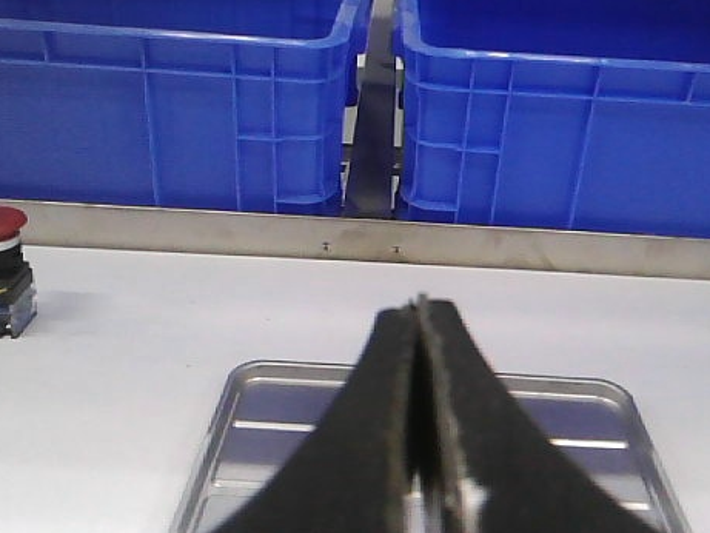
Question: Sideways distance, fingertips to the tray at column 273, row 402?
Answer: Left by 3.0 inches.

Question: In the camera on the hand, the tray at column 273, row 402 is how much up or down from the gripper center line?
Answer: Down by 8.2 inches.

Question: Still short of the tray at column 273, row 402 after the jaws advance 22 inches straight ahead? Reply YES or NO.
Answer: NO.

